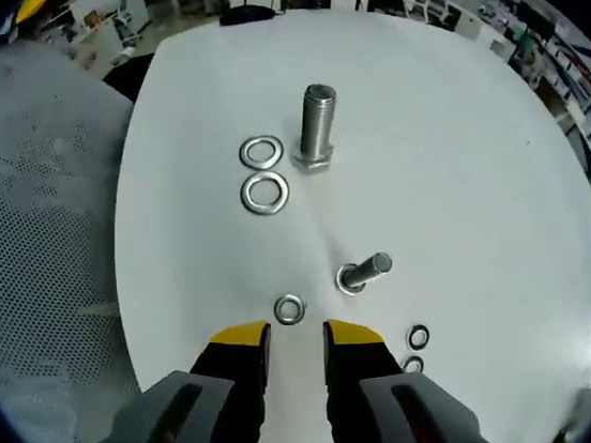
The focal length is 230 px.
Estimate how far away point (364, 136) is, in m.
0.183
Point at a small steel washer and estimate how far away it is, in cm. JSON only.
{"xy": [288, 298], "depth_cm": 13.6}
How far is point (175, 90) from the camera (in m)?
0.223
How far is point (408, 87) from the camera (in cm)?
21.8
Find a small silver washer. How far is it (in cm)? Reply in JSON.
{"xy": [255, 207], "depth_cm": 15.8}
